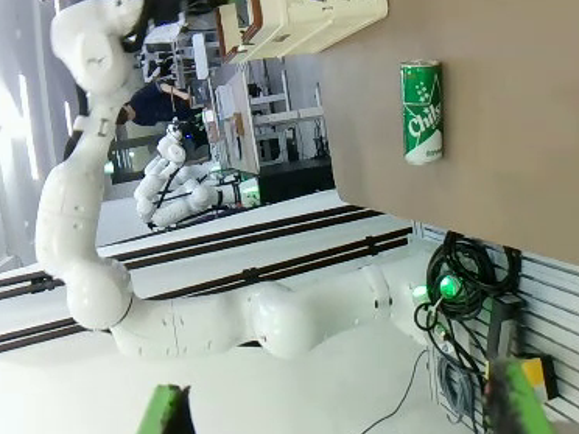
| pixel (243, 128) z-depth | 3.35 m |
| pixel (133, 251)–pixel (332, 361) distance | 0.82 m |
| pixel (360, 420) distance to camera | 2.04 m |
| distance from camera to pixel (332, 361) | 1.98 m |
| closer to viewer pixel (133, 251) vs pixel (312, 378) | Pixel (133, 251) |
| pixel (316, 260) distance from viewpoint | 1.78 m |
